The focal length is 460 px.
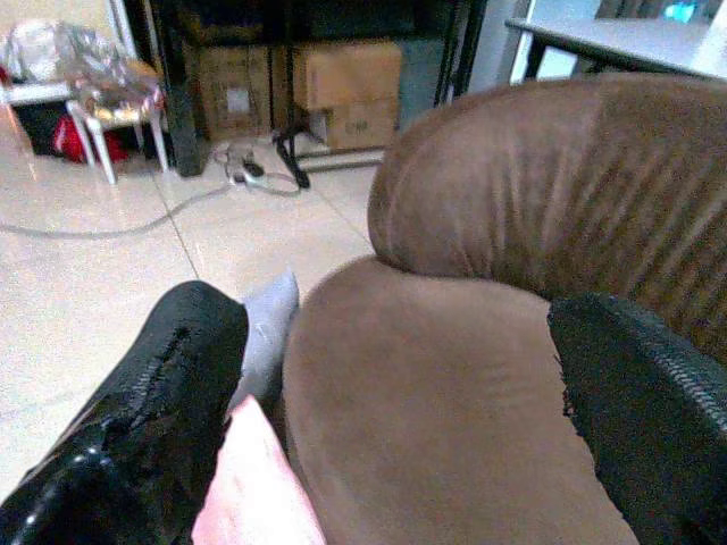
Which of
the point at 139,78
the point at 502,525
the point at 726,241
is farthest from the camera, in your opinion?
the point at 139,78

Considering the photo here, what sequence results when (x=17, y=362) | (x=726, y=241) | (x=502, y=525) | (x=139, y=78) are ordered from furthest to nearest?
(x=139, y=78)
(x=17, y=362)
(x=726, y=241)
(x=502, y=525)

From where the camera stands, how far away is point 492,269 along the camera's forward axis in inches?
31.99

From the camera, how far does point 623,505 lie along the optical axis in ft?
0.26

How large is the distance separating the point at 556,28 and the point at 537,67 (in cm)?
9.5

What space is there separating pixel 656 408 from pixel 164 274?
4.744ft

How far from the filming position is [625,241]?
0.69 meters

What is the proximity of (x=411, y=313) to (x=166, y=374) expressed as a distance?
0.65 metres

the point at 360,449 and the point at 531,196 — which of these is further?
the point at 531,196

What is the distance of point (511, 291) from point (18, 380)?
1.10 meters

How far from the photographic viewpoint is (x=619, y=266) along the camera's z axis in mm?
700

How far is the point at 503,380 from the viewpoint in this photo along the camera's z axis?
615 millimetres

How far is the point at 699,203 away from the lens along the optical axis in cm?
62.7

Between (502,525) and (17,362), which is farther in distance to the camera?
(17,362)

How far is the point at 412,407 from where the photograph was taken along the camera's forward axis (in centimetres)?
56.9

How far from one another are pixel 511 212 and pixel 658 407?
724mm

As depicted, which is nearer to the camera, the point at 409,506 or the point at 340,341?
the point at 409,506

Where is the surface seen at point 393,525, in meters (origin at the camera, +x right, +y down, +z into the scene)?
(0.029, 0.264, 0.477)

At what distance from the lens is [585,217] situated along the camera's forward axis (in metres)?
0.72

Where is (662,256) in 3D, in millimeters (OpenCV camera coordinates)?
(428, -22, 657)

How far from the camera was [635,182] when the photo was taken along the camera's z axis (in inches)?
26.64

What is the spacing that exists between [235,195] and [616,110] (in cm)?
137.2

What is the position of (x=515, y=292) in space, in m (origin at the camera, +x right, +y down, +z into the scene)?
(0.263, 0.037, 0.805)
